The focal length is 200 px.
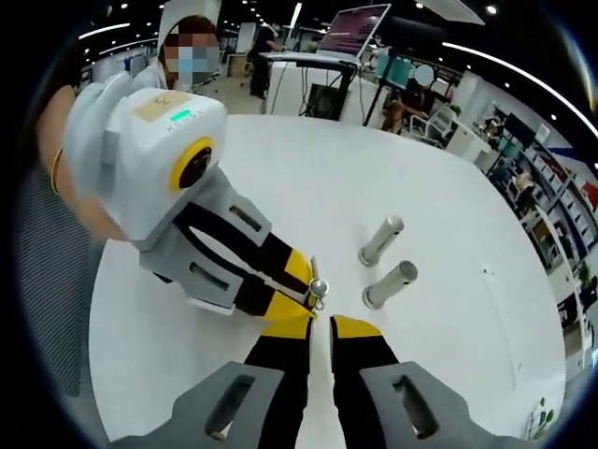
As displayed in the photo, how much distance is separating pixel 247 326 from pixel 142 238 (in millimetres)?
118

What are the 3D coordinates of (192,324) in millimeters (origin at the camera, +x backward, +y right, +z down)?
(-137, -105, 85)

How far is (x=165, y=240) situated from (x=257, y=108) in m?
2.739

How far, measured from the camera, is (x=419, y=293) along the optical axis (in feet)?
0.664

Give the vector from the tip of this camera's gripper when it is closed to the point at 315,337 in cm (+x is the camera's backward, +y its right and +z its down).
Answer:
(-3.0, -0.1, 3.4)

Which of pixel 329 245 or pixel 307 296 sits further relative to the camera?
pixel 329 245

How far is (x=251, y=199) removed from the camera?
0.242 meters

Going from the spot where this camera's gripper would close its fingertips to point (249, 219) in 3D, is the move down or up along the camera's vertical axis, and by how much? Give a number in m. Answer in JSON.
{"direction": "up", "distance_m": 0.068}

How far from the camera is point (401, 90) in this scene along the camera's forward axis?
4.012ft

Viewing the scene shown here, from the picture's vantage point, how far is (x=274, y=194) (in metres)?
0.256

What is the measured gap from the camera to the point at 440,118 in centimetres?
254.4

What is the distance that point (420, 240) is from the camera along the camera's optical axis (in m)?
0.258

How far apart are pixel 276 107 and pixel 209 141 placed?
200.6 cm

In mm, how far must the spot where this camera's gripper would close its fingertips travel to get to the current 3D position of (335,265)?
88

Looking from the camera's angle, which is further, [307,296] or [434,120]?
[434,120]

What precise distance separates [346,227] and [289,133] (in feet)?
0.846

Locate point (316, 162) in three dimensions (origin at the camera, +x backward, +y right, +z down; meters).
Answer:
(-0.325, 0.008, -0.113)

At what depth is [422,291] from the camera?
20.5 cm

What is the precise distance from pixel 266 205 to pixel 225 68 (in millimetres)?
4722

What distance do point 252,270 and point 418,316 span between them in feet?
0.609

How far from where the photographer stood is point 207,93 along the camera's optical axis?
2558mm

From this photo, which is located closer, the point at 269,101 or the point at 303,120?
the point at 303,120

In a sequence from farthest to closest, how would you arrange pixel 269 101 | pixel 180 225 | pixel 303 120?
pixel 269 101 > pixel 303 120 > pixel 180 225

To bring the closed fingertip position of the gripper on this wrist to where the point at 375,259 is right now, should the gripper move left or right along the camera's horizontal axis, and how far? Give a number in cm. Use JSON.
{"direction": "right", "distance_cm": 6.6}

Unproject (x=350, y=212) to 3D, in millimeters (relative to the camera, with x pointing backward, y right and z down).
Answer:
(-262, 53, -21)

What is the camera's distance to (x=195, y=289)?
0.094 metres

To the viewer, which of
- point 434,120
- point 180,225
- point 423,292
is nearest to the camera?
point 180,225
